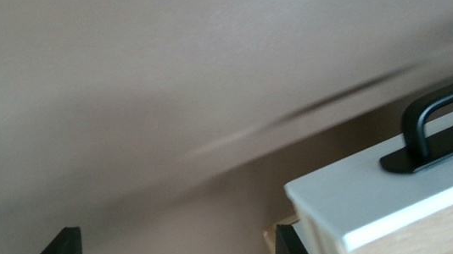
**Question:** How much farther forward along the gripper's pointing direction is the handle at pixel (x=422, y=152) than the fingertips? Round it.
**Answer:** Around 0.06 metres.

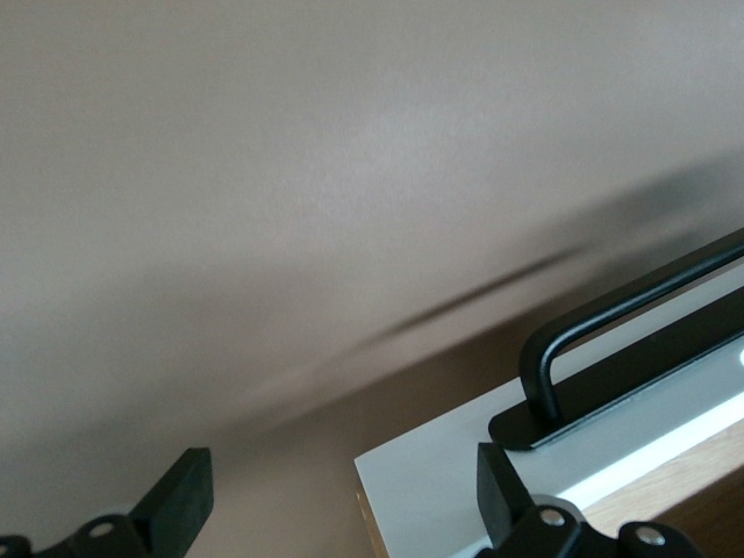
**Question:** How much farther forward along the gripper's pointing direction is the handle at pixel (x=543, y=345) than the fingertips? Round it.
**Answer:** Around 0.02 metres.

